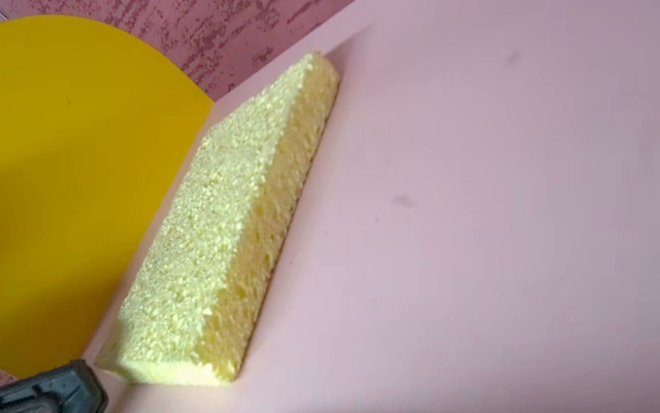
What's the z-distance of point (611, 28) from the camera?
0.117 metres.

Which has the larger depth value, point (204, 364) or point (76, 255)?
Point (76, 255).

Point (583, 113) is how far from the camera?
0.108 metres.

Which is closer to where the photo was taken from, point (517, 292) or point (613, 48)?
Point (517, 292).

How far does the camera sit from point (250, 234)?
0.146 metres.

